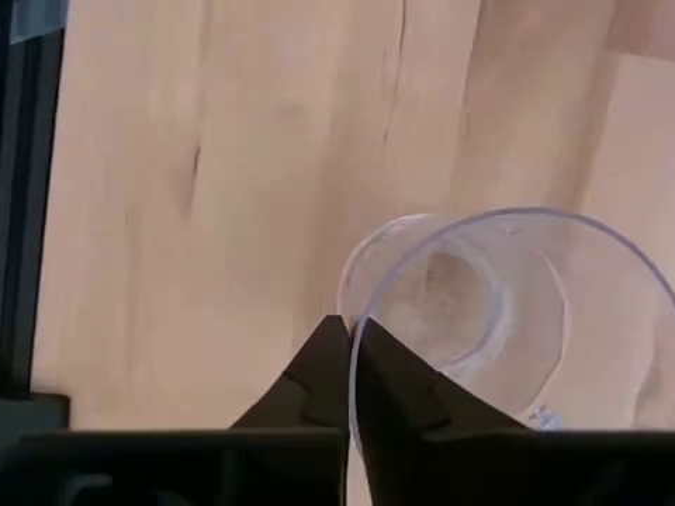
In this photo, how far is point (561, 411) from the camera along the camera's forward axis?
0.581 feet

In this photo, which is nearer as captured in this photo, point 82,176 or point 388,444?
point 388,444

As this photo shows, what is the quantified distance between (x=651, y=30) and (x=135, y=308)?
21.2 cm

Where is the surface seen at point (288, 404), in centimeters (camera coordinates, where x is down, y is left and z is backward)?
(2.1, 0.7, -6.4)

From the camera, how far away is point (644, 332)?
17.4cm

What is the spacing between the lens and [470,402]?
0.068 m

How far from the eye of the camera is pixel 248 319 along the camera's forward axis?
17.3 centimetres

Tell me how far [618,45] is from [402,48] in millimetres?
75

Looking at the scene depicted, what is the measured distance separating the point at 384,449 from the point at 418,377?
13mm

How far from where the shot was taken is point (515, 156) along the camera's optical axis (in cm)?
16.7

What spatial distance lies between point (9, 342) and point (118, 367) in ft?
0.151

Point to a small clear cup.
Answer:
(526, 316)

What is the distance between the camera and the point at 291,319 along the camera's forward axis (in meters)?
0.173

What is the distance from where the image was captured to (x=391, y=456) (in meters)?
0.073

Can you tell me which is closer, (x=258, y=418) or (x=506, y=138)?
(x=258, y=418)

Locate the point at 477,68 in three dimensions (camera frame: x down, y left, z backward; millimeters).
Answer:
(-65, -49, -164)

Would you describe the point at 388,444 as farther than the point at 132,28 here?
No

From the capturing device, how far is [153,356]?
6.89 inches
